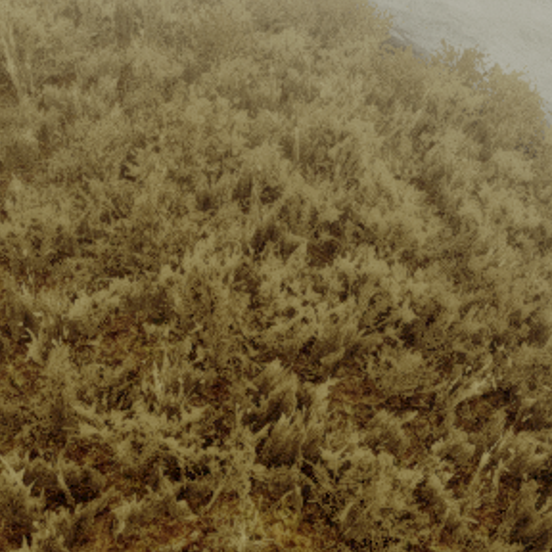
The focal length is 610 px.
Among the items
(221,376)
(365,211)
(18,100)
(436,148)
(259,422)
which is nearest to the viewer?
(259,422)

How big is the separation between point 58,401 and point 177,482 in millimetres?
738

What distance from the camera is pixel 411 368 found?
3.73 metres

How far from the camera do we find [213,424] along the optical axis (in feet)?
11.8

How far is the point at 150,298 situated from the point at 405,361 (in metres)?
1.64

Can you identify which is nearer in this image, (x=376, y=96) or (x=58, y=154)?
(x=58, y=154)

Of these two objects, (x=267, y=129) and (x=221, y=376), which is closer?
(x=221, y=376)

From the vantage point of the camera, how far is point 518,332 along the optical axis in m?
4.08

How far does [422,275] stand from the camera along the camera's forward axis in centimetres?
386

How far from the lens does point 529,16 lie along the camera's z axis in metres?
11.2

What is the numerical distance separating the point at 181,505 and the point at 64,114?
11.8ft

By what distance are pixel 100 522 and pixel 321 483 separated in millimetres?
1089

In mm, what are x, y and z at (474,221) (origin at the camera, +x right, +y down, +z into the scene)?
(1848, -495, 5468)

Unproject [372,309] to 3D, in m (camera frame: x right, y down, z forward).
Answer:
(0.68, 0.24, 4.13)

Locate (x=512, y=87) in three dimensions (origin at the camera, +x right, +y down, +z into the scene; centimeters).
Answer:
(275, -216, 682)

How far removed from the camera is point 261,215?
4.65 m

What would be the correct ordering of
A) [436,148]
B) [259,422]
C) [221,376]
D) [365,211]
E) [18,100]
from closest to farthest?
1. [259,422]
2. [221,376]
3. [365,211]
4. [18,100]
5. [436,148]

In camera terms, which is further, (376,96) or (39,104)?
(376,96)

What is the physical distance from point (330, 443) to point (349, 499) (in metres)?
0.41

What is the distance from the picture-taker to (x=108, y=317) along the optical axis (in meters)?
3.98

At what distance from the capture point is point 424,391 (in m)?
3.78

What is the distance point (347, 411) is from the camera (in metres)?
3.85

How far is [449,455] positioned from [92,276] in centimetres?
258
